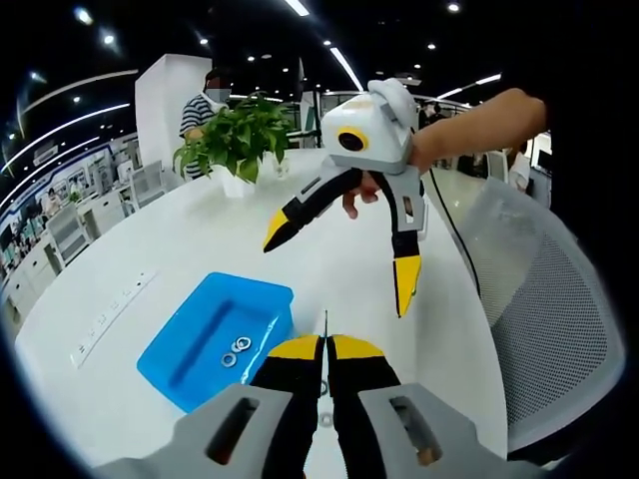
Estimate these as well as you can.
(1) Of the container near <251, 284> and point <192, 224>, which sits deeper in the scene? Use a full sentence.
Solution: Looking at the container near <251, 284> and point <192, 224>, the one further back is point <192, 224>.
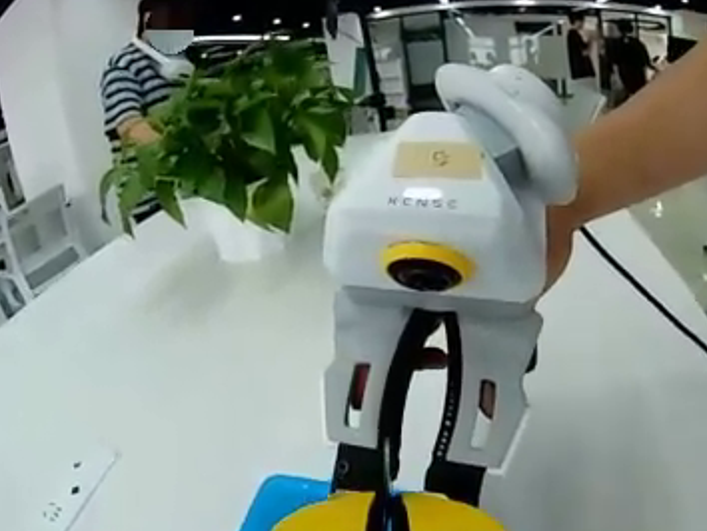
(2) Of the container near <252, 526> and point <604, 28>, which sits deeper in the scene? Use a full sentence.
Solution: Looking at the container near <252, 526> and point <604, 28>, the one further back is point <604, 28>.
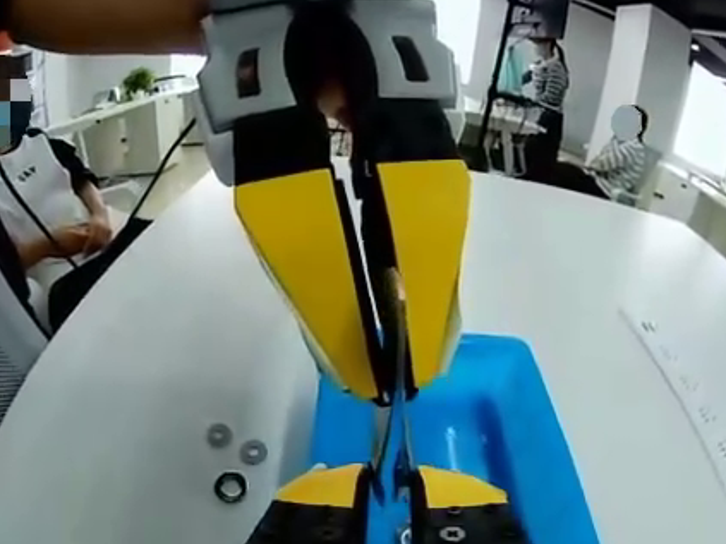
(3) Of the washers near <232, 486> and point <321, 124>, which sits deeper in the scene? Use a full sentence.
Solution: Looking at the washers near <232, 486> and point <321, 124>, the one further back is the washers near <232, 486>.
